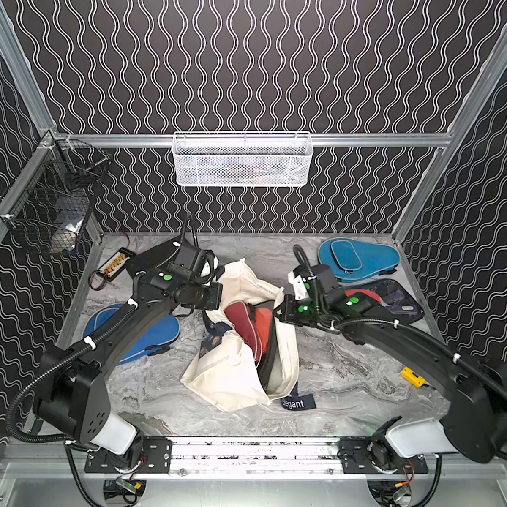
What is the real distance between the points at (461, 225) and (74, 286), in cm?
125.2
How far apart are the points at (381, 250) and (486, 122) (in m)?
0.456
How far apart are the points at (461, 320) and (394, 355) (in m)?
0.560
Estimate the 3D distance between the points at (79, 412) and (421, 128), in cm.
111.6
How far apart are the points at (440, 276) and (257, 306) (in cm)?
60.8
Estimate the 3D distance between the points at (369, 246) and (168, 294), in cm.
85.0
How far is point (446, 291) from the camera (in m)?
0.984
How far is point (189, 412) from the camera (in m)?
0.828
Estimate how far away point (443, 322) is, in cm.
99.7
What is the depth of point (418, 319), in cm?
97.1
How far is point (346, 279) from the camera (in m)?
1.083
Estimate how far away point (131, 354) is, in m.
0.898
